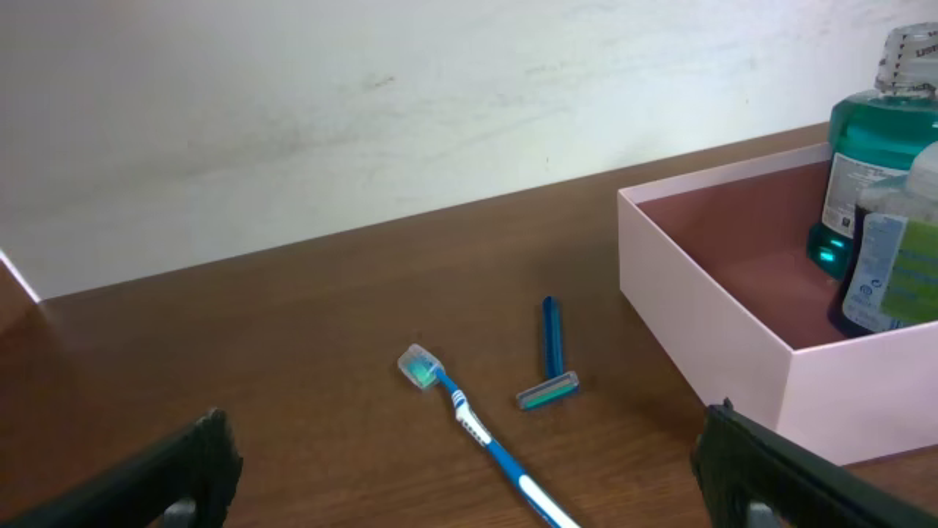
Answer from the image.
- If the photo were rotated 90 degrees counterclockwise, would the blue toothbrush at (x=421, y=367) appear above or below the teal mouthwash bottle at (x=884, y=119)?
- below
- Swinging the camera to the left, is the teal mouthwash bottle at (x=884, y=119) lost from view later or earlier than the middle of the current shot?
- earlier
